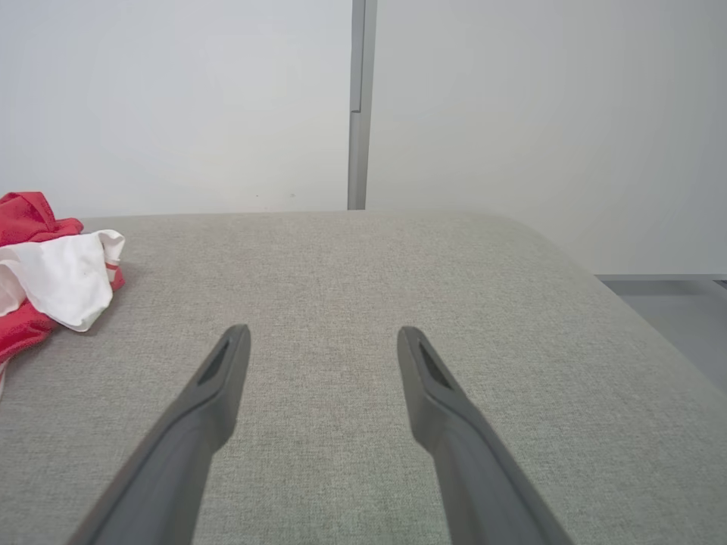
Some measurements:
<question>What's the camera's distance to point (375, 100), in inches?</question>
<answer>About 25.0 in from the camera.</answer>
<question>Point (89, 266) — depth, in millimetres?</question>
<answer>Point (89, 266) sits about 247 mm away.</answer>
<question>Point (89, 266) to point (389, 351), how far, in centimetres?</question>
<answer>22.3 cm</answer>
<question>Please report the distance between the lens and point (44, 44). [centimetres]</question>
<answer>48.6 cm from the camera.</answer>
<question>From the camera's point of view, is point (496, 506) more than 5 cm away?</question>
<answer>yes</answer>
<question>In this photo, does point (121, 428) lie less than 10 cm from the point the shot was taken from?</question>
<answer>no</answer>
